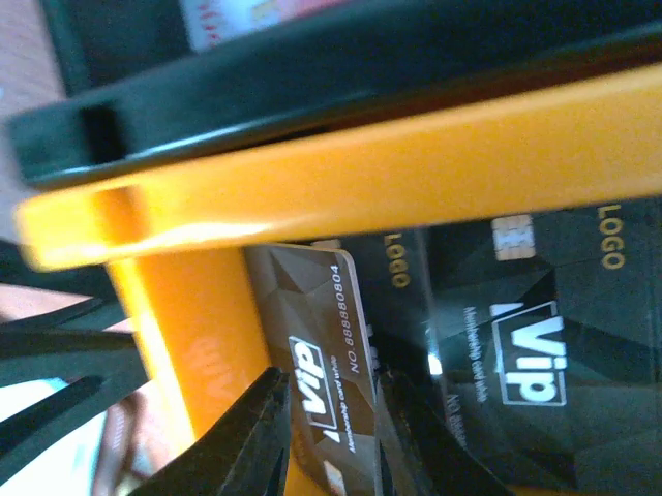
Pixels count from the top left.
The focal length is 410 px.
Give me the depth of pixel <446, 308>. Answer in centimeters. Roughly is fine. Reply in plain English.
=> In this image, the depth of pixel <446, 308> is roughly 10 cm.
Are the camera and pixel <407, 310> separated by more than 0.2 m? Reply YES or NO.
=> NO.
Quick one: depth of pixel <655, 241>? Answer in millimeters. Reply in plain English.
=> Looking through the camera, pixel <655, 241> is about 89 mm away.
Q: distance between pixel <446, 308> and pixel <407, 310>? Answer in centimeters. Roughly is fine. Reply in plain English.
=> distance from pixel <446, 308> to pixel <407, 310> is roughly 1 cm
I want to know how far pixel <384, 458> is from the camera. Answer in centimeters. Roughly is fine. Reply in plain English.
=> Relative to the camera, pixel <384, 458> sits at a depth of 8 cm.
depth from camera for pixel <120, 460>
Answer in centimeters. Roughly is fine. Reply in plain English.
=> In this image, the depth of pixel <120, 460> is roughly 17 cm.
